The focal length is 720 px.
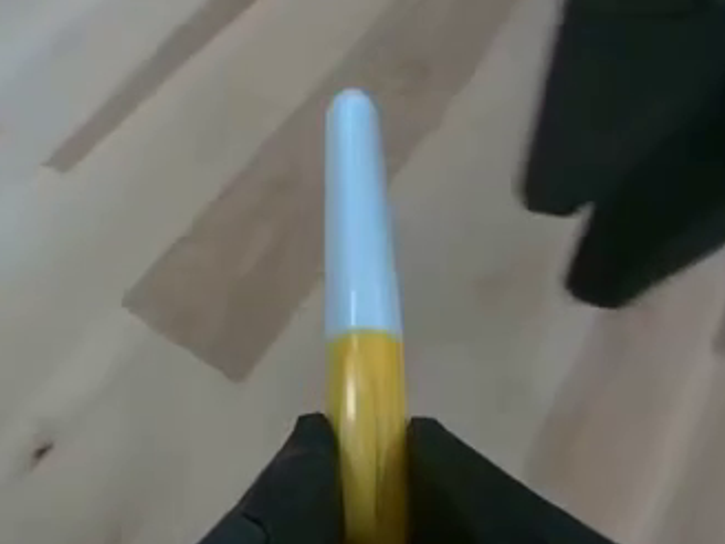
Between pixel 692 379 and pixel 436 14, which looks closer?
pixel 692 379

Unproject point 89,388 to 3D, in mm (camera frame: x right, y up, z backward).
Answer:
(-80, -34, -201)

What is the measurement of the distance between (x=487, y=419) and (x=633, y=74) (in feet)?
0.451

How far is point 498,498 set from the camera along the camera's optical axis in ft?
0.255

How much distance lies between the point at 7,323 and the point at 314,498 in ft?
0.533

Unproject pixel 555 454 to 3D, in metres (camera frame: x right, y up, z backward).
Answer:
(0.062, -0.059, -0.233)

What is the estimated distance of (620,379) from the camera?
254 mm

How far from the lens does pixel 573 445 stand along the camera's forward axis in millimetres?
236

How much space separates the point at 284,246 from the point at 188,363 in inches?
2.11

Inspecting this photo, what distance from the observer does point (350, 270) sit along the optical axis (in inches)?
4.54

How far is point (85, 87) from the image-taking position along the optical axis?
0.831 ft

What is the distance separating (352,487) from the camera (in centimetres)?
9.3

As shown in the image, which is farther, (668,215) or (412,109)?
(412,109)

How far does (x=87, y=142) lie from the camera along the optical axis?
0.242m

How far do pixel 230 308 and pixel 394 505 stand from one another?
0.468 ft

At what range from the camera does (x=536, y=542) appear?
0.067 metres

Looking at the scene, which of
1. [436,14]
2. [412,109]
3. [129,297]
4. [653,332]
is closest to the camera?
[129,297]

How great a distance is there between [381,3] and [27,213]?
176 millimetres

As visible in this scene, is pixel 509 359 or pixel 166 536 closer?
pixel 166 536

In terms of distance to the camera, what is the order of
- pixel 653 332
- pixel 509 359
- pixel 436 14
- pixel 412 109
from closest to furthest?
1. pixel 509 359
2. pixel 653 332
3. pixel 412 109
4. pixel 436 14

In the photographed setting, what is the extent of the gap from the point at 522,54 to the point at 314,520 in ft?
0.950

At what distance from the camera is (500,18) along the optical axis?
1.091ft

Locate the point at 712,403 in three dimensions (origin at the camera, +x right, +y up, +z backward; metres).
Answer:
(0.122, -0.047, -0.260)
